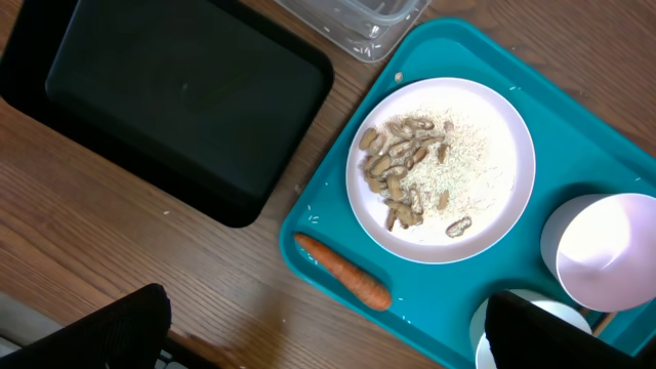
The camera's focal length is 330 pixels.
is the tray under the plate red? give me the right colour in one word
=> teal
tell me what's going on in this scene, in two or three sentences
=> a teal tray sits on a brown wooden surface, holding a pale plate of peanuts and small pale grains, a carrot and some light-coloured cups. a black tray is off to the left and a clear plastic container is at the top. dark gripper fingers poke in from the bottom edge.
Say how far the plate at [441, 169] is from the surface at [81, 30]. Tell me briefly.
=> Close to 38.4 centimeters.
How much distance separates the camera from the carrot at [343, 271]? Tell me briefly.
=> 34.9 centimeters.
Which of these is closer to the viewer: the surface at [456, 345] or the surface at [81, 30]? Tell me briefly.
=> The surface at [81, 30] is closest.
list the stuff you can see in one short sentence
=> there's a black tray, a clear plastic container, a teal tray, a plate with peanuts and pale grains, a carrot and a couple of light cups.
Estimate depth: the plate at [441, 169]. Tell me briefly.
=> About 33.2 centimeters.
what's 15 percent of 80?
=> it's 12
